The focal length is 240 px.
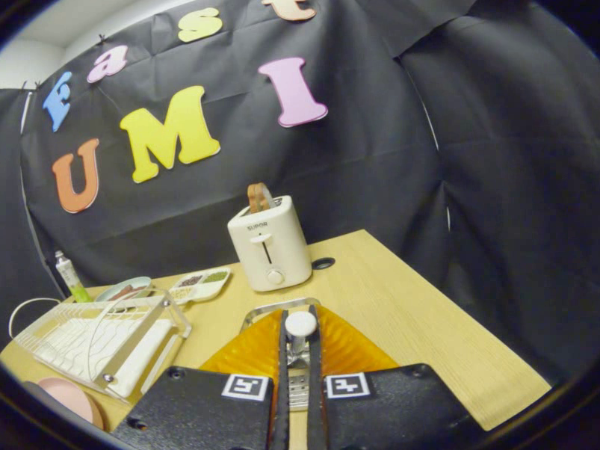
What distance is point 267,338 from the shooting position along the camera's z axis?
0.104 m

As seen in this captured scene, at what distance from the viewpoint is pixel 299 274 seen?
0.422 meters

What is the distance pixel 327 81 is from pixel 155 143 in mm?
629

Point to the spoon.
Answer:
(302, 324)

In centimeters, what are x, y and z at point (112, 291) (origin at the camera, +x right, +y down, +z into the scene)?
(-57.5, 24.5, 54.1)

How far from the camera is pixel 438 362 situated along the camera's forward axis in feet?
0.552

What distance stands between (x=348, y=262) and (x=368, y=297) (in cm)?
13.9

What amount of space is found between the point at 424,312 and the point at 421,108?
2.496 ft

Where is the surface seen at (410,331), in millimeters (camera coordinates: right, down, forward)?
(126, 141, 229)

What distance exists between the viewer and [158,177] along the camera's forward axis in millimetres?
682

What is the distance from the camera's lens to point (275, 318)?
12.7 cm

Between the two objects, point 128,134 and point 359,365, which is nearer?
point 359,365

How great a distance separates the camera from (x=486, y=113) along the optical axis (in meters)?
0.412

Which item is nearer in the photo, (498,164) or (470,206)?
(498,164)

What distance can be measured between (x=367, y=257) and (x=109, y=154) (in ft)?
3.049

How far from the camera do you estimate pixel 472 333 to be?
0.181 metres

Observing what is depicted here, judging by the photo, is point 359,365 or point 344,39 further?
point 344,39

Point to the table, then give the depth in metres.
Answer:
[412,314], 0.254 metres

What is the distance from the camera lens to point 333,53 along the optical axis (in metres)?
0.628
